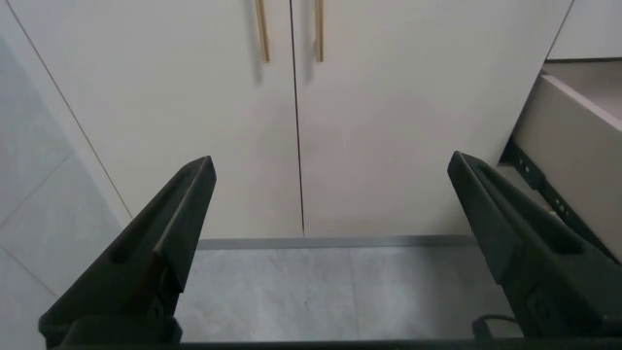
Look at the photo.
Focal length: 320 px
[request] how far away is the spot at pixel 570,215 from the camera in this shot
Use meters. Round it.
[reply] I'd estimate 0.47 m.
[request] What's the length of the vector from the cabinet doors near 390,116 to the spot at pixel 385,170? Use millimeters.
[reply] Roughly 124 mm.
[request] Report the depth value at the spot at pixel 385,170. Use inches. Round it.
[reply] Its depth is about 25 in.
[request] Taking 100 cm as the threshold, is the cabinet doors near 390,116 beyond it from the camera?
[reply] no
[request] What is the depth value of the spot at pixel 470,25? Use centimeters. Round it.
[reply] Around 46 cm.
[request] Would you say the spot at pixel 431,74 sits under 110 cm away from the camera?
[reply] yes
